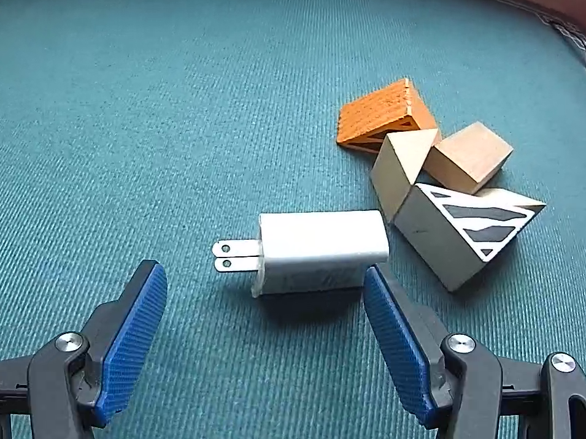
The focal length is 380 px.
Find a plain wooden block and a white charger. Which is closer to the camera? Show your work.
Plain wooden block: at (464, 160), depth ≈ 14.8 cm
White charger: at (300, 252), depth ≈ 11.6 cm
Depths: 11.6 < 14.8
Answer: white charger
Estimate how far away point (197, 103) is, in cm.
19.8
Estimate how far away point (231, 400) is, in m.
0.109
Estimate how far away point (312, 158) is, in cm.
17.7
